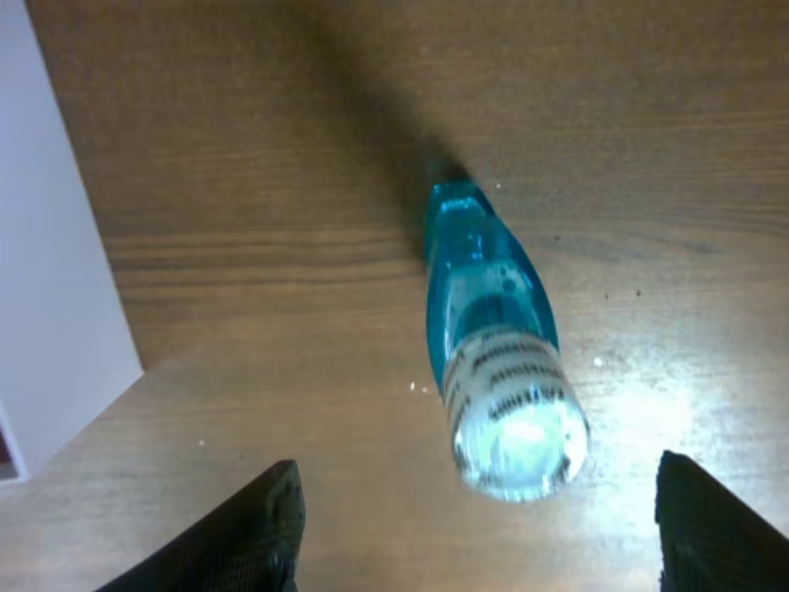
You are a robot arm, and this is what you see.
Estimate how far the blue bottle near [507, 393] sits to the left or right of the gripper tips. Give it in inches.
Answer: Right by 0.4 inches
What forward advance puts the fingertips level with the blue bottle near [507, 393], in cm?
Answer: 2.3 centimeters
